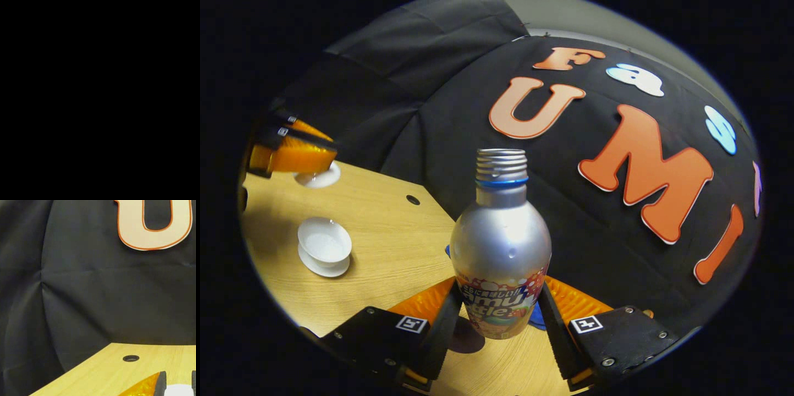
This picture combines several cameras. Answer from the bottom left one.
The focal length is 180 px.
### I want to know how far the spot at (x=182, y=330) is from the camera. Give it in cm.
roughly 57.2cm

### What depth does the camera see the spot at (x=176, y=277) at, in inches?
roughly 21.3in

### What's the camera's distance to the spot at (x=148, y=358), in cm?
roughly 54.8cm

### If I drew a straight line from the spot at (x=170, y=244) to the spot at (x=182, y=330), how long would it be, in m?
roughly 0.362m

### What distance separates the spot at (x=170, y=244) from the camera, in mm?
roughly 532mm

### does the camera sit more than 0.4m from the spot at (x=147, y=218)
yep

